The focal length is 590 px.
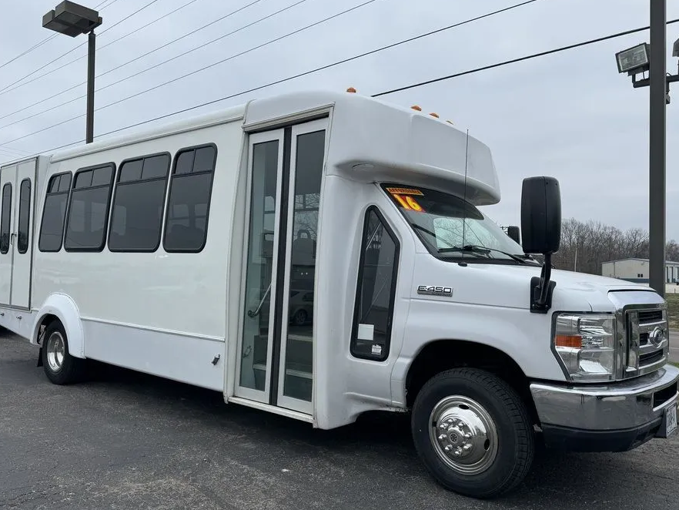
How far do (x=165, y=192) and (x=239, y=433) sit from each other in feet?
8.38

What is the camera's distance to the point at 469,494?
397 cm

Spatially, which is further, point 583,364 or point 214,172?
point 214,172

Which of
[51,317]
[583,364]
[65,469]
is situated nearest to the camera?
[583,364]

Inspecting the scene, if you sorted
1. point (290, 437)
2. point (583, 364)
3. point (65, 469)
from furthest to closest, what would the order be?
point (290, 437) > point (65, 469) > point (583, 364)

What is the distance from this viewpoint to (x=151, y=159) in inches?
248

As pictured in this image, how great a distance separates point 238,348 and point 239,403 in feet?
1.56

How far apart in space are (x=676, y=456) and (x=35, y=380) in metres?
7.46

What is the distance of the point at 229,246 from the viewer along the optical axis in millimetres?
5229

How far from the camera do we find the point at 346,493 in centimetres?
409

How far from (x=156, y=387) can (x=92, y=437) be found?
2.15 metres

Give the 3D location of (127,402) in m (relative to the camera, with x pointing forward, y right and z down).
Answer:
(6.64, -2.42, 1.68)

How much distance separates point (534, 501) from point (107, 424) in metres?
3.99

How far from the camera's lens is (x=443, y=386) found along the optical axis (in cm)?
407

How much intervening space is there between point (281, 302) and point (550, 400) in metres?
2.29

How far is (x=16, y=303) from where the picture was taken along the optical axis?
27.1 ft

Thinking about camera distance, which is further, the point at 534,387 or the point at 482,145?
the point at 482,145

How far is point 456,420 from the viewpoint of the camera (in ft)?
13.0

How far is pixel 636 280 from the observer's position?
18.9 ft

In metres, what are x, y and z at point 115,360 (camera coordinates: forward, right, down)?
(6.48, -2.50, 1.17)

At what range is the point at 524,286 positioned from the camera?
3.75 metres

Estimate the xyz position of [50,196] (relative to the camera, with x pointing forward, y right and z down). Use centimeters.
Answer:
(783, -388, -79)

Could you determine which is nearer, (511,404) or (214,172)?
(511,404)
